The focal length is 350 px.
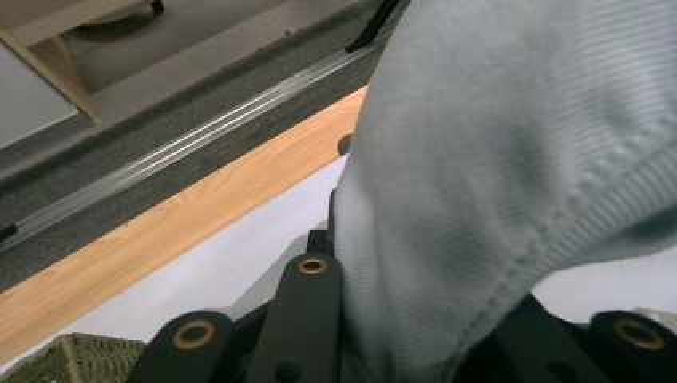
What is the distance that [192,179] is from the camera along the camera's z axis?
116.5 centimetres

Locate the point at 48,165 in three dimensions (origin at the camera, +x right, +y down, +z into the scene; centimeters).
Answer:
(-101.1, -9.3, 119.7)

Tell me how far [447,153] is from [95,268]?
0.51m

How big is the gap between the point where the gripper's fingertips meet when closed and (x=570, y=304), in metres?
0.37

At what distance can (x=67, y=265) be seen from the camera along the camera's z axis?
1.443 ft

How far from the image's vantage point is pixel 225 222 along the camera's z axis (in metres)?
0.46

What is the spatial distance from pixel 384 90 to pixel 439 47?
0.048ft

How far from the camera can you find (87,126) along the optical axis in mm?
1257

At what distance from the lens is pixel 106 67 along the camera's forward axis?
139.3cm

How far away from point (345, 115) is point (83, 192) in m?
1.07

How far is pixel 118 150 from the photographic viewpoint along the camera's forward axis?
3.980 feet

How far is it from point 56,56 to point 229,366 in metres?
1.67

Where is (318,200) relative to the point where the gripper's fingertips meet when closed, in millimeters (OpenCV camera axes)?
(-35, 3, 330)

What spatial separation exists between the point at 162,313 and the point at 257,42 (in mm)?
1282

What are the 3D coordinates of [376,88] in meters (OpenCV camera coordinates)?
(0.009, -0.024, 0.080)

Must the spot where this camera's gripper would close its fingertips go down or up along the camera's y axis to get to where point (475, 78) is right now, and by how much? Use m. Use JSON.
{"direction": "up", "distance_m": 0.027}

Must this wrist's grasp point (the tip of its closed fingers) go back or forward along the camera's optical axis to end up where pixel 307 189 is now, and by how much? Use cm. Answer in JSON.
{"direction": "forward", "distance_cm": 33.9}

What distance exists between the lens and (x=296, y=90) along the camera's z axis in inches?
51.12

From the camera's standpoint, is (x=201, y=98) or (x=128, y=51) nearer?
(x=201, y=98)

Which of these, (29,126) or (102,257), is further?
(29,126)

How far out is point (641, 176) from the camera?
0.05m

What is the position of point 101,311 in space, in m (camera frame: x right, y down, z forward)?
(-0.272, 0.138, 0.393)

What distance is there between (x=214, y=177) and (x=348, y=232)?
441 mm

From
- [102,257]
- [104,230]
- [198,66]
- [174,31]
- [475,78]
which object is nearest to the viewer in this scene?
[475,78]

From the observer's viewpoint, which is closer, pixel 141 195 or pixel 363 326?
pixel 363 326

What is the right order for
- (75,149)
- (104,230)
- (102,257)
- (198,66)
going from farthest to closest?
1. (198,66)
2. (75,149)
3. (104,230)
4. (102,257)

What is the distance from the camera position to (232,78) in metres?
1.34
